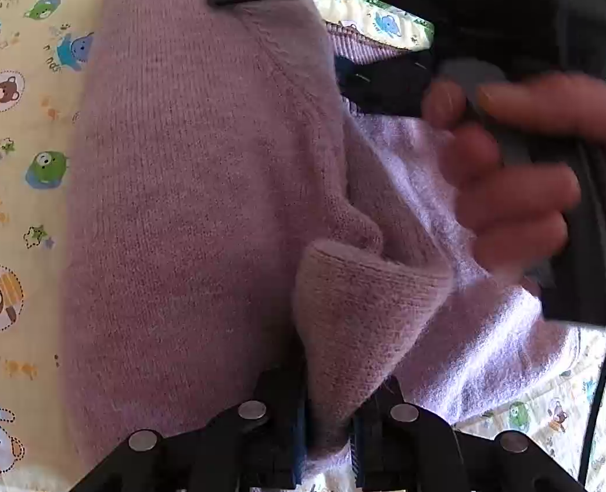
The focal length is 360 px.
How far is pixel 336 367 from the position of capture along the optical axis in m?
0.086

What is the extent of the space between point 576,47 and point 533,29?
18 mm

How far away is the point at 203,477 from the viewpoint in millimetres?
58

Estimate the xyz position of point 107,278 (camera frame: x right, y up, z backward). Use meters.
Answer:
(-0.071, -0.011, -0.115)

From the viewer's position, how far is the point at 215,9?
14.8 centimetres

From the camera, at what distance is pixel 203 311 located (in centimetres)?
11.8

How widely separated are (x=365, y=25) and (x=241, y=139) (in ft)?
0.886

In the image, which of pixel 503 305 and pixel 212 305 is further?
pixel 503 305

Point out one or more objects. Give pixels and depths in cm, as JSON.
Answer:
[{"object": "mauve knitted garment", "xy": [185, 186], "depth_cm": 12.6}]

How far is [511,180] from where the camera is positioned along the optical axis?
0.094m

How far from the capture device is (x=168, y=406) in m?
0.109

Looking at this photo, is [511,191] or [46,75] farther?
[46,75]

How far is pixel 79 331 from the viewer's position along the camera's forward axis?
0.364 ft

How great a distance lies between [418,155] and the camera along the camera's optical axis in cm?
23.4

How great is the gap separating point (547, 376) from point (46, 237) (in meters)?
0.317

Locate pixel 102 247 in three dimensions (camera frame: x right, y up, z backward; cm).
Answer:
(-7.4, 0.0, -11.7)

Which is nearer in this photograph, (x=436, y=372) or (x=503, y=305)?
(x=436, y=372)

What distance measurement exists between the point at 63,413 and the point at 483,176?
0.586 feet
